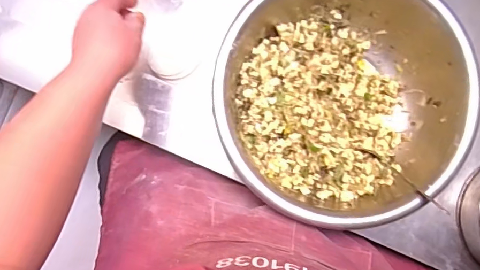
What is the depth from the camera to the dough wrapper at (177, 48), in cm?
57.5
